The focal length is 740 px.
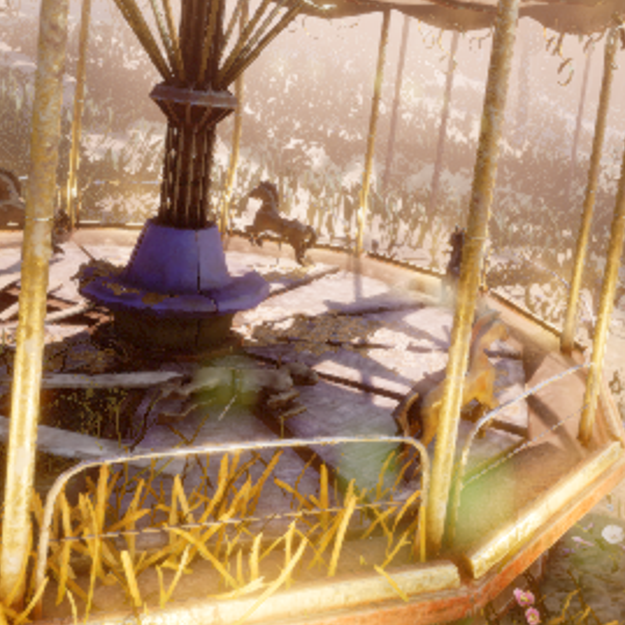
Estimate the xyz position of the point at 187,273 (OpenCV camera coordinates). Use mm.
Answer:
(-1017, -379, 6546)

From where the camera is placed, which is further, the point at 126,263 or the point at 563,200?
the point at 563,200

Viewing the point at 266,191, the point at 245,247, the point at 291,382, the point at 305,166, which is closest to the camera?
the point at 291,382

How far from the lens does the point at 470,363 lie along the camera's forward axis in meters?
4.93

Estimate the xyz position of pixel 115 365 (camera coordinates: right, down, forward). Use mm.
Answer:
(-1525, 364, 6434)

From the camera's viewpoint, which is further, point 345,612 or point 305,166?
point 305,166

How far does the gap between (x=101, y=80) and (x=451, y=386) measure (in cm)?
2853

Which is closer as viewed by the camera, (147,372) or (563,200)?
(147,372)

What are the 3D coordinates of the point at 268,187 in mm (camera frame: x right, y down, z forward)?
(-527, -1633, 9516)

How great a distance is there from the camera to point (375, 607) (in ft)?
12.1

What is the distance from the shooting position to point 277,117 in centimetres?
3263

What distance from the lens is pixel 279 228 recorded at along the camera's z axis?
9518 mm

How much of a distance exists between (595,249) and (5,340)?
54.0 feet

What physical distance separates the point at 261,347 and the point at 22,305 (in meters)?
3.91

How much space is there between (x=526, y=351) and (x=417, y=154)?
21795 millimetres

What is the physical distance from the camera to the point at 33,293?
310 centimetres

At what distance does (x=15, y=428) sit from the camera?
3.27 metres

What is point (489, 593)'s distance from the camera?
3.92m

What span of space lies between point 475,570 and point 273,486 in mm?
1380

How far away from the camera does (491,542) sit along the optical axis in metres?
4.04

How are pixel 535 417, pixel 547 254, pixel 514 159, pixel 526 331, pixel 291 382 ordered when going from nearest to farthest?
pixel 291 382, pixel 535 417, pixel 526 331, pixel 547 254, pixel 514 159

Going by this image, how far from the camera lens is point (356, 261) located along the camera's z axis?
9.99m

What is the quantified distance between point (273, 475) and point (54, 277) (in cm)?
465
